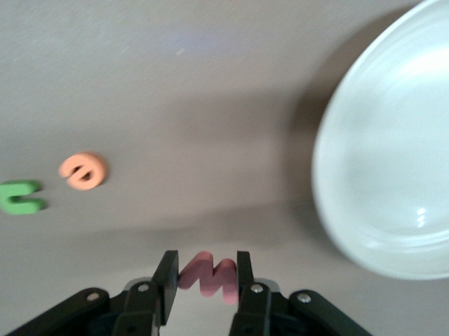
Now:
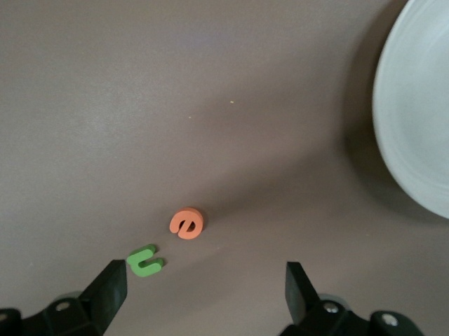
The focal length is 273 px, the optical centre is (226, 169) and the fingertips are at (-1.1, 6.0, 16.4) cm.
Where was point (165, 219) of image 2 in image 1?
[59, 157]
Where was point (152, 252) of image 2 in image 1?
[31, 189]
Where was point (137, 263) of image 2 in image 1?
[7, 196]
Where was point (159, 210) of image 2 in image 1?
[55, 144]
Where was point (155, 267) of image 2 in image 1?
[29, 208]
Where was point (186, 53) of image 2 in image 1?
out of view
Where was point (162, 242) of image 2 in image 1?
[47, 182]
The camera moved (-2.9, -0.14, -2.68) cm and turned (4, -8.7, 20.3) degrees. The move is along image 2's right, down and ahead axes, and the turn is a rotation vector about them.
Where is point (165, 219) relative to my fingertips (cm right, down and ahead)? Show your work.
Match in image 1: (59, 157)
Lens distortion: small
With the camera's turn undone = (59, 157) rotated by (-4, 8.7, -20.3) degrees = (119, 224)
Disparity in x = 119 - 165 = -46 px
Pixels from centre = 119 - 226 = -107 px
Depth = (focal length · move right - pixels from centre · move ahead) / disparity = (273 · (-2.9) - (-107) · (-2.68)) / (-46) = (-791.7 - 286.76) / (-46) = -1078.46 / (-46) = 23.4 cm
Right of the camera = (x - centre x) · depth / focal length = (165 - 226) · 23.4 / 273 = -5.2 cm
Down from the camera = (y - centre y) · depth / focal length = (219 - 169) · 23.4 / 273 = 4.3 cm
Offset = (right, down, depth) - fingertips = (-5.2, 4.3, 23.4) - (-1.1, 6.0, 16.4) = (-4.1, -1.7, 7.0) cm
Between the fingers? no
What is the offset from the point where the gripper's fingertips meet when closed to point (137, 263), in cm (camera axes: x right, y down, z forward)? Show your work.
Match in image 1: (7, 196)
Lens distortion: small
With the camera's turn undone = (7, 196) rotated by (-4, 8.7, -20.3) degrees = (88, 273)
Disparity in x = 88 - 137 = -49 px
Pixels from centre = 88 - 226 = -138 px
Depth = (focal length · move right - pixels from centre · move ahead) / disparity = (273 · (-2.9) - (-138) · (-2.68)) / (-49) = (-791.7 - 369.84) / (-49) = -1161.54 / (-49) = 23.7 cm
Right of the camera ≈ -7.8 cm
Down from the camera ≈ 8.3 cm
Offset = (right, down, depth) - fingertips = (-7.8, 8.3, 23.7) - (-1.1, 6.0, 16.4) = (-6.7, 2.3, 7.3) cm
Between the fingers? no
